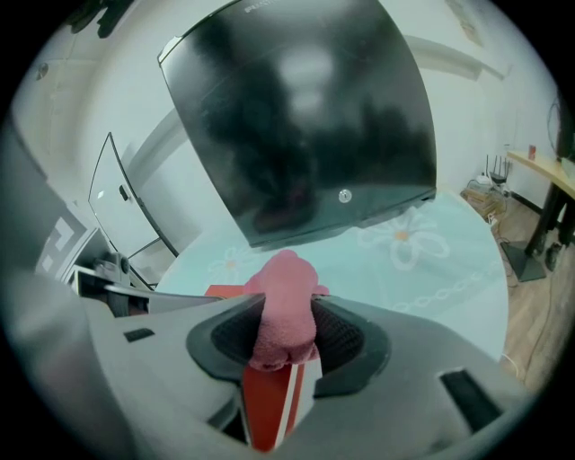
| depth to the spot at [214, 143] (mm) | 171 |
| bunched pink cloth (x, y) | [285, 286] |
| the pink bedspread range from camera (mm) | Not in this picture. |
